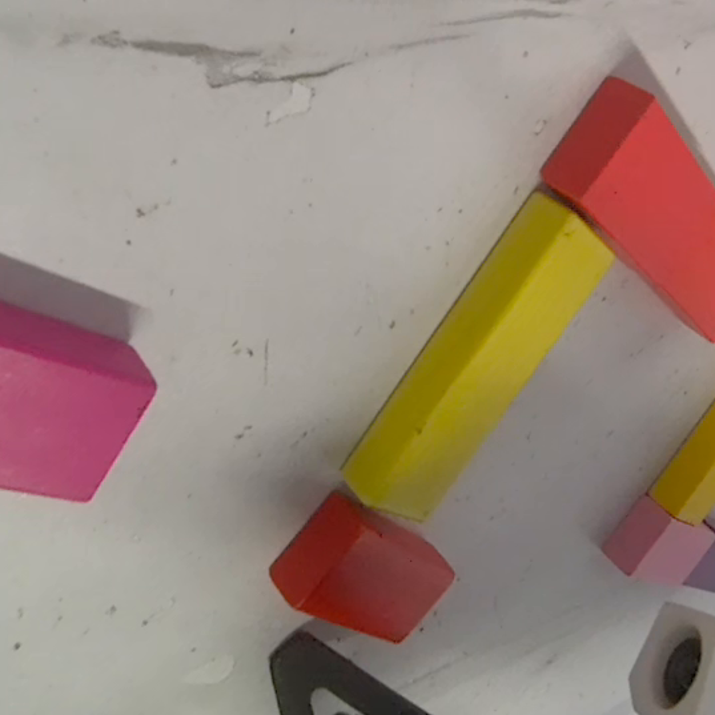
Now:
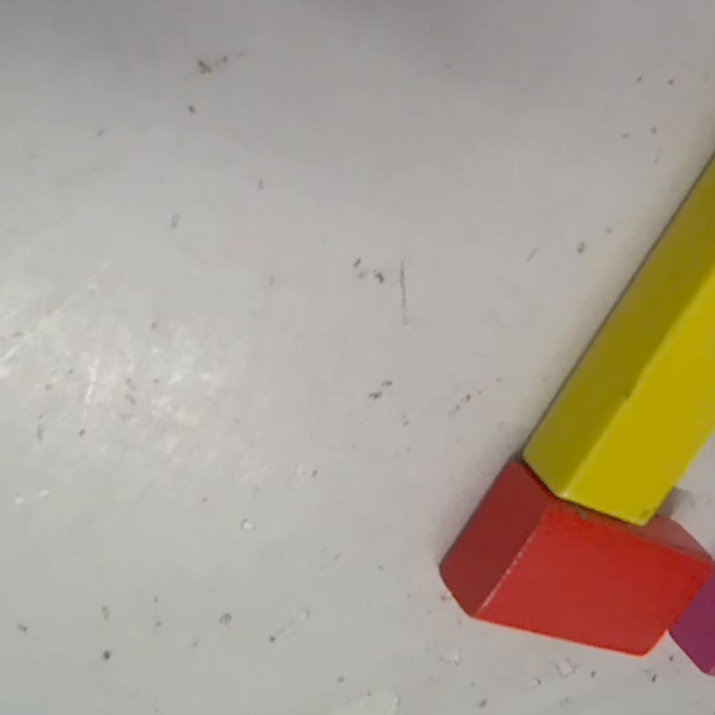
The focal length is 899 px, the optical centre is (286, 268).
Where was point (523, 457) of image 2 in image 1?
[340, 476]
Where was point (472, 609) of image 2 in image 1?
[299, 591]
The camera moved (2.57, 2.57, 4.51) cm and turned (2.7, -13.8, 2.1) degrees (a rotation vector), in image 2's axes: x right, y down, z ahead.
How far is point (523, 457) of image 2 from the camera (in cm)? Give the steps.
Same point in image 1: (340, 476)
Lens distortion: small, but non-square pixels can throw off triangulation
Depth ≈ 18.7 cm
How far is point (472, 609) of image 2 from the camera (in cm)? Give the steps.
Same point in image 1: (299, 591)
Lens distortion: small, but non-square pixels can throw off triangulation
Depth ≈ 18.5 cm
